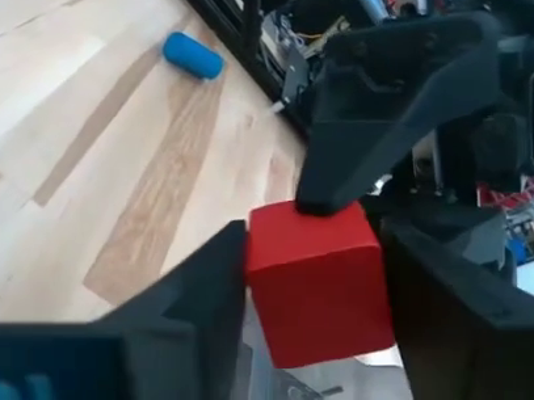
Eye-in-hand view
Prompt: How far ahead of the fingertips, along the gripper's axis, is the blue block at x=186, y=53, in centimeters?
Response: about 35.5 centimeters

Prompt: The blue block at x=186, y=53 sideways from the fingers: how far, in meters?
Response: 0.096 meters to the left

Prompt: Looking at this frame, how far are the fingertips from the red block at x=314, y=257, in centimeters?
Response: about 2.0 centimeters

